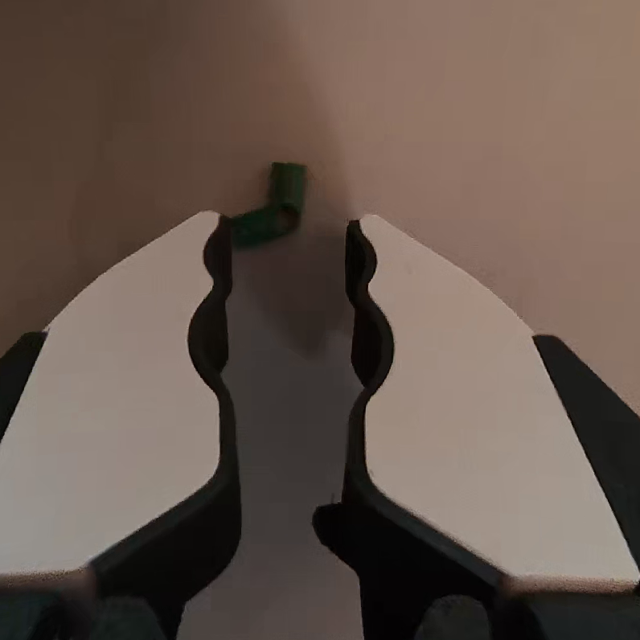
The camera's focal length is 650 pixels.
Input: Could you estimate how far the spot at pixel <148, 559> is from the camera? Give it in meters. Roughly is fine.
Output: 0.07 meters
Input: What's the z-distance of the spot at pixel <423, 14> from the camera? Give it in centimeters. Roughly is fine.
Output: 14 centimeters
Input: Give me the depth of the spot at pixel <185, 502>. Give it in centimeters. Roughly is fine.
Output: 7 centimeters
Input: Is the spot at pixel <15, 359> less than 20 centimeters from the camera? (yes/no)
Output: yes
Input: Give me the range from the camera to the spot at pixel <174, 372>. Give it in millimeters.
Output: 88 millimeters
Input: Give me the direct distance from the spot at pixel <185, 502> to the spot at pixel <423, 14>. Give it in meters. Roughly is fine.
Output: 0.12 meters
